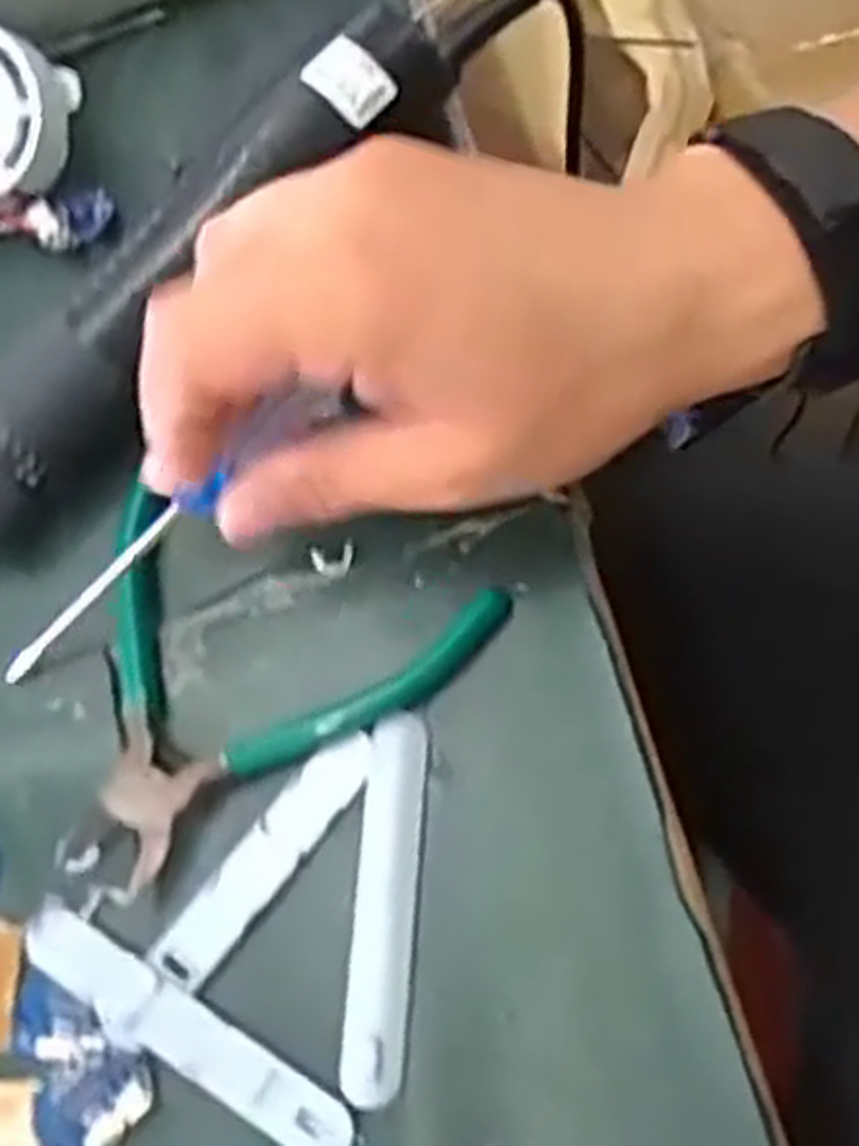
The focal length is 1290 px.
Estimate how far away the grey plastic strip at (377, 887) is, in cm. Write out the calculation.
Endpoints: (402, 715), (367, 1112)
Physical size ≈ 10.1 cm
Apparent size = √((402 - 367)² + (1112 - 715)²) = 399 px
Depth = focal length × physical size / apparent size = 1290 × 10.1 / 399 = 32.7 cm
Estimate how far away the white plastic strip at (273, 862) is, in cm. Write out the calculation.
Endpoints: (367, 736), (169, 977)
Physical size ≈ 8.0 cm
Apparent size = √((367 - 169)² + (977 - 736)²) = 312 px
Depth = focal length × physical size / apparent size = 1290 × 8.0 / 312 = 33.1 cm
